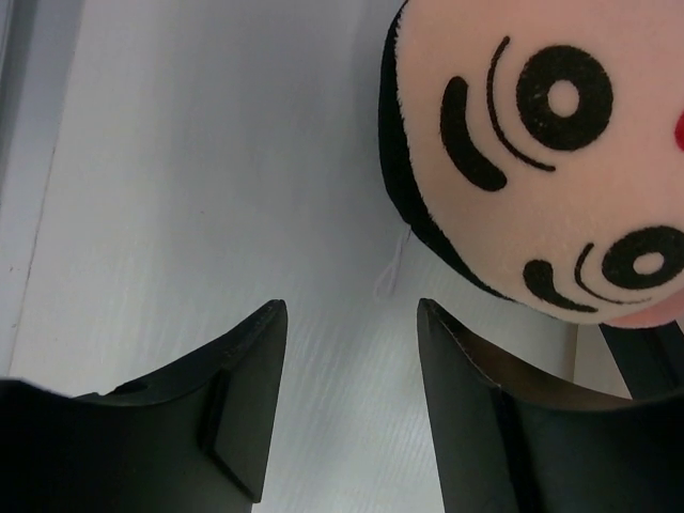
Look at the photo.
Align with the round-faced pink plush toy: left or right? right
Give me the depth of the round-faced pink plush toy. 10.0 cm
